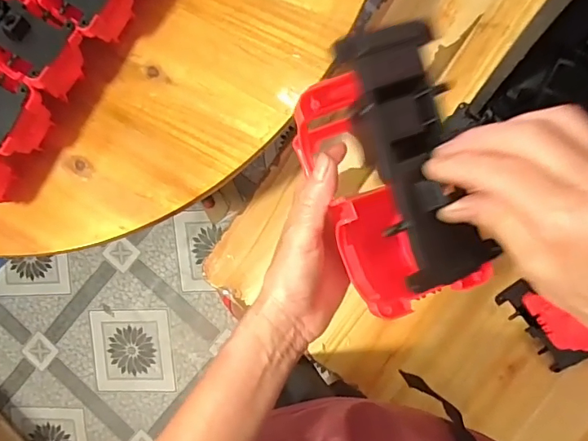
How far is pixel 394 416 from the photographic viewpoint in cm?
37.1

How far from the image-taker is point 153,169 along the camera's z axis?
56.9cm

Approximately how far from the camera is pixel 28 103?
1.647ft

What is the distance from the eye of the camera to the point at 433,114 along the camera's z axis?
302mm

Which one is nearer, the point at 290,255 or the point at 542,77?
the point at 290,255

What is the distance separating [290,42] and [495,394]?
1.778 feet

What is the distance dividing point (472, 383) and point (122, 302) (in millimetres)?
933

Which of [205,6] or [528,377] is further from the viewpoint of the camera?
[528,377]

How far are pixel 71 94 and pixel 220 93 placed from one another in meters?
0.19

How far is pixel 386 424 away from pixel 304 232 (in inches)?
6.51

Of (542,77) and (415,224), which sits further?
(542,77)

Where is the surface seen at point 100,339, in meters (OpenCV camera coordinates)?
(-0.542, 0.333, 1.264)

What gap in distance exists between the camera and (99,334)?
1.27 meters

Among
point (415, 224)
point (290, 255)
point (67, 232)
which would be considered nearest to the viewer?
point (415, 224)

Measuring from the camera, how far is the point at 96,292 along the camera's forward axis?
4.204ft

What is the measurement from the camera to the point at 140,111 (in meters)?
0.58

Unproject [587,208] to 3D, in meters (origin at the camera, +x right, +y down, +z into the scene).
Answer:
(0.128, -0.004, 0.226)

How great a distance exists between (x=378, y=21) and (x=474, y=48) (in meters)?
0.15

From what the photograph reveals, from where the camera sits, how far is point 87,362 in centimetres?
125.2

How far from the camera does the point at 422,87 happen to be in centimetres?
29.7

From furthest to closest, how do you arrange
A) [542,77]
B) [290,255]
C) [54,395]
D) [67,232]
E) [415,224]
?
[54,395] > [542,77] > [67,232] > [290,255] > [415,224]

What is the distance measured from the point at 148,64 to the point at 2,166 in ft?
0.69

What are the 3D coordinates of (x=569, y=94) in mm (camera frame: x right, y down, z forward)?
(336, -153, 642)
